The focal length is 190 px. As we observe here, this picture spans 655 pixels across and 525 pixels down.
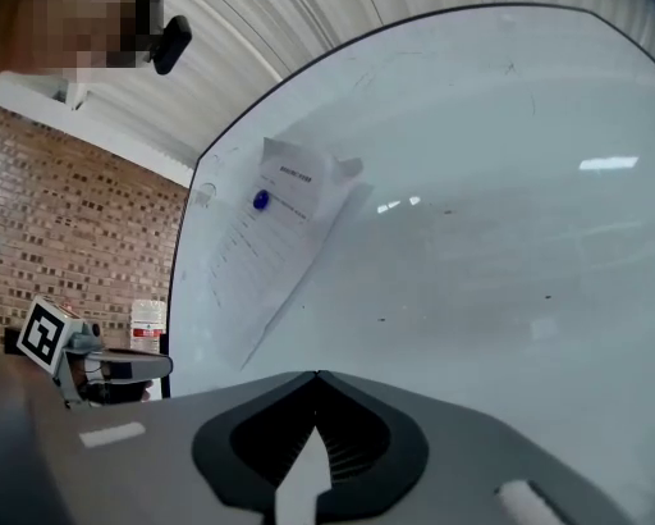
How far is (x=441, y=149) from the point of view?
156mm

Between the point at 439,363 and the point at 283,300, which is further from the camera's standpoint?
the point at 283,300

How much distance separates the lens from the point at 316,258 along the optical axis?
0.645ft

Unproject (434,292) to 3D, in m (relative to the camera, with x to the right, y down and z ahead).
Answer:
(0.080, 0.021, 0.135)

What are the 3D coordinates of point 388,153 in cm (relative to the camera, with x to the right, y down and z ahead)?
(6.3, -11.3, 18.4)

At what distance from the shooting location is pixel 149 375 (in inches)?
5.68

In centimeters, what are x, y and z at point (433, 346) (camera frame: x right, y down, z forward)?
(7.8, 6.0, 12.5)

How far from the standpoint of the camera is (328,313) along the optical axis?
0.175 m

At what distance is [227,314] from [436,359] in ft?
0.864

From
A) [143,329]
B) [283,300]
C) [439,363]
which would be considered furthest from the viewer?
[143,329]

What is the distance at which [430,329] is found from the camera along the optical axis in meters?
0.129

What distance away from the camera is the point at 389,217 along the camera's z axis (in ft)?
0.550

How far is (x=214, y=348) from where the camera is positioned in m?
0.255

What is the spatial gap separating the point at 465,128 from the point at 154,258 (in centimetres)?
193.9

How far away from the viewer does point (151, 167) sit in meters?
1.280

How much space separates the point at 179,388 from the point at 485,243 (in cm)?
55.2

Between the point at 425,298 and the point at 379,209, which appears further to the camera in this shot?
the point at 379,209

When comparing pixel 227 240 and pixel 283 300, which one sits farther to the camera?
pixel 227 240

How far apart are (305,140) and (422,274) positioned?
242mm

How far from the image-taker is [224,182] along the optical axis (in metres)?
0.366

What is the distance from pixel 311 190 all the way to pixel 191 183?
0.531m

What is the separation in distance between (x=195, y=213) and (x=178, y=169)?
1.769 metres

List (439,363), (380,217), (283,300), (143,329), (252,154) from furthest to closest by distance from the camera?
(143,329)
(252,154)
(283,300)
(380,217)
(439,363)
